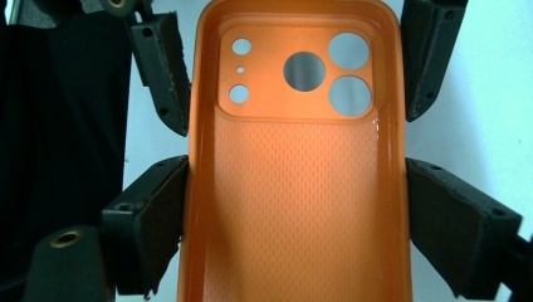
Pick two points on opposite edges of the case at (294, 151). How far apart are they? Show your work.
True size ≈ 6.6 cm
Edges: (189, 151), (404, 151)
Size in the image = 404 - 189 = 215 px
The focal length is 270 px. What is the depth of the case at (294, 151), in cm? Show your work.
Depth = focal length × true size / size in the image = 270 × 6.6 / 215 = 8.3 cm
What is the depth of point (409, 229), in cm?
8.2
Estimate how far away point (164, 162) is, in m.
0.083
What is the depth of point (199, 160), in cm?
8.8
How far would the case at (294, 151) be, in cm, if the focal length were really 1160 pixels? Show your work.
Depth = focal length × true size / size in the image = 1160 × 6.6 / 215 = 35.6 cm
